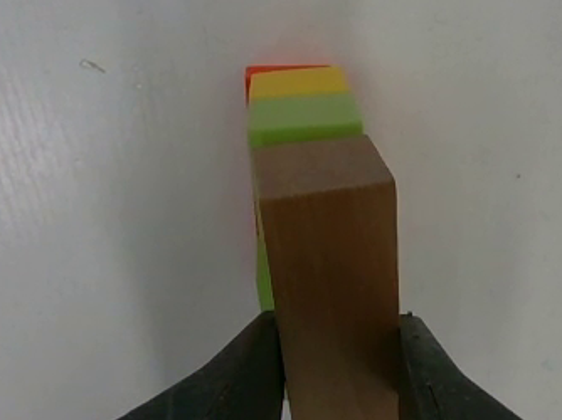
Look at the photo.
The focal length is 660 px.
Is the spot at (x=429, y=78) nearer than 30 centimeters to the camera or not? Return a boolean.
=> true
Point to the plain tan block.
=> (x=330, y=296)
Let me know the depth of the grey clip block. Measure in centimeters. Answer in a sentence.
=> No grey clip block in view, so I can't say.
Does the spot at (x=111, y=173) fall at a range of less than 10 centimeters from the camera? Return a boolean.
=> false
